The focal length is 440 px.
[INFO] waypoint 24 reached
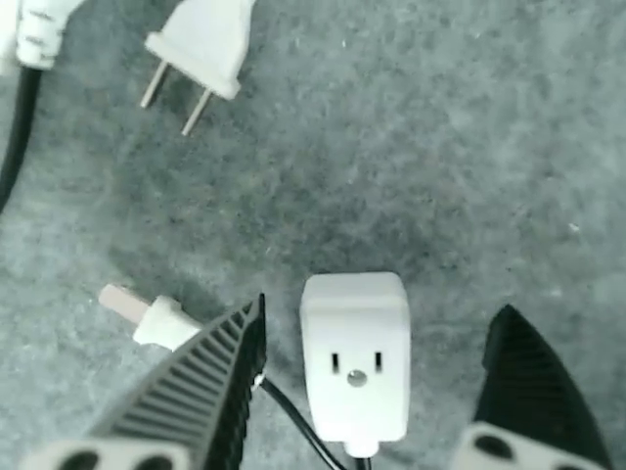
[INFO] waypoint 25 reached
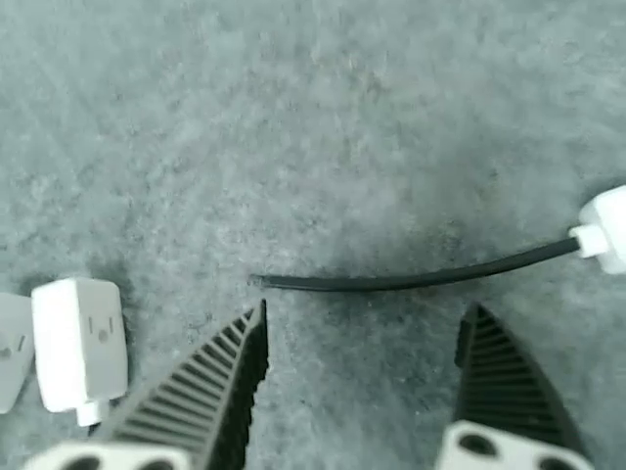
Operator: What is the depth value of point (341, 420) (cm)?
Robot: Approximately 15.5 centimetres
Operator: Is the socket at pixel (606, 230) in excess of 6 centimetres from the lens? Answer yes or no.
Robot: Yes
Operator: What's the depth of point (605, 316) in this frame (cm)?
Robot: Approximately 15.2 centimetres
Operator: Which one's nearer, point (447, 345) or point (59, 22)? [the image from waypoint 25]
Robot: Point (447, 345)
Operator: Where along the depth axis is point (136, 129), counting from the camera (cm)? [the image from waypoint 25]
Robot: Approximately 20.3 centimetres
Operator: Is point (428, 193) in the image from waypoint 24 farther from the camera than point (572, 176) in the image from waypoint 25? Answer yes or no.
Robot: No
